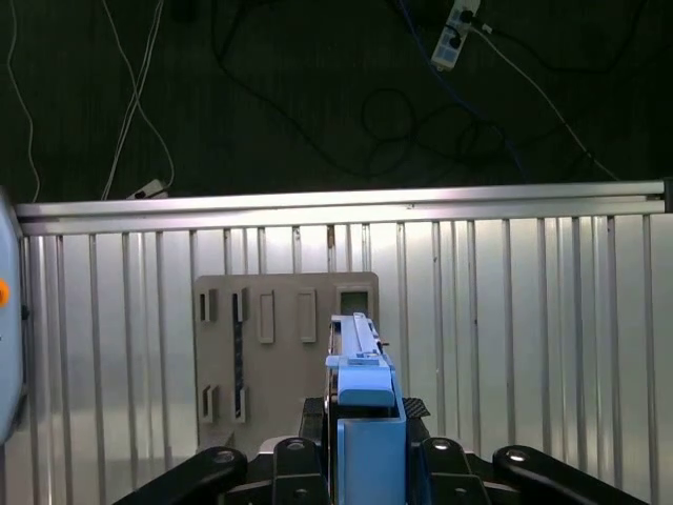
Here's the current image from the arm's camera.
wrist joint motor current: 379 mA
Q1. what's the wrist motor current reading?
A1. The wrist joint motor current is 379 mA.

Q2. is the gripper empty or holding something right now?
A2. holding something

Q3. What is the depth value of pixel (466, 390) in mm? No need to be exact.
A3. Depth: 476 mm.

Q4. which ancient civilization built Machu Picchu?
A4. the Inca

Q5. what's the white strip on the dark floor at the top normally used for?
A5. powering several plugged-in devices

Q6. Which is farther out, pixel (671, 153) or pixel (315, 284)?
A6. Looks like pixel (671, 153).

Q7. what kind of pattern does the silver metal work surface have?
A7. straight parallel grooves

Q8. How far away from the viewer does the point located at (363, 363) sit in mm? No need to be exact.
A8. 148 mm, roughly.

